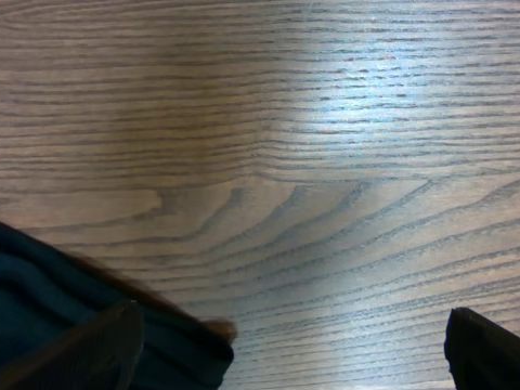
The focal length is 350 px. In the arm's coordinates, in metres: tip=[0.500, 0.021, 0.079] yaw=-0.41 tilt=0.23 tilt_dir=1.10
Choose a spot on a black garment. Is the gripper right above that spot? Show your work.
Black garment: pixel (25, 296)
Where the gripper would land: (292, 226)
Offset right in the picture ≈ -0.131 m
Offset up in the picture ≈ -0.034 m
Picture right, in the arm's axes = (cos(yaw), sin(yaw)) = (cos(-0.41), sin(-0.41)) = (0.917, -0.399)
Picture up, in the arm's axes = (-sin(yaw), cos(yaw)) = (0.399, 0.917)
Move = offset right * picture right + offset up * picture up = -0.131 * (0.917, -0.399) + (-0.034) * (0.399, 0.917) = (-0.134, 0.021) m
New position = tip + move = (0.500, 0.021) + (-0.134, 0.021) = (0.366, 0.042) m
Distance to move = sqrt((-0.134)^2 + 0.021^2) = 0.136 m
Lined up (within 0.02 m)? 0.136 >= 0.02, so no
